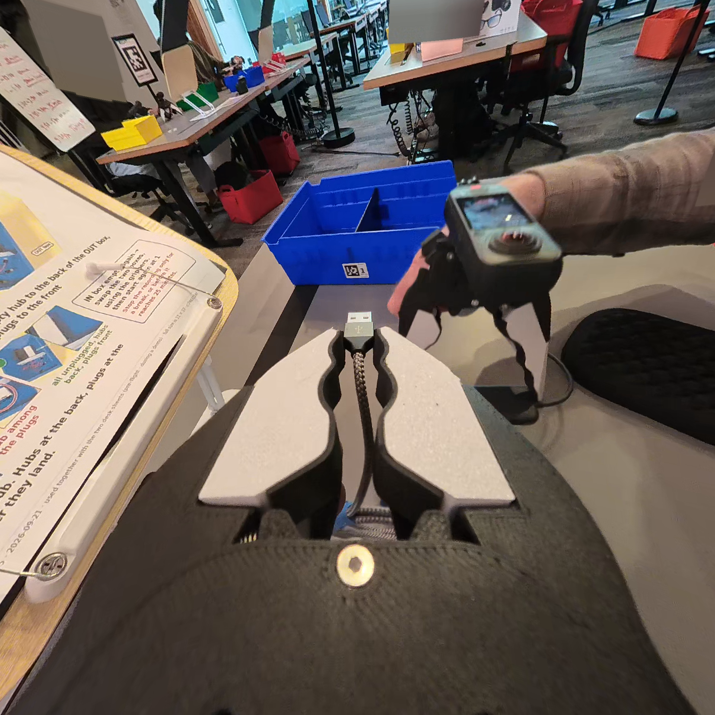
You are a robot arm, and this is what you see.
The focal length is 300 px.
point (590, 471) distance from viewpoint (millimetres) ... 276
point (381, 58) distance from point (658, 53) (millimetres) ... 3266
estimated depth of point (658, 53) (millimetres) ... 2890
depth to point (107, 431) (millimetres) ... 187
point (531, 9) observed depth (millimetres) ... 1671
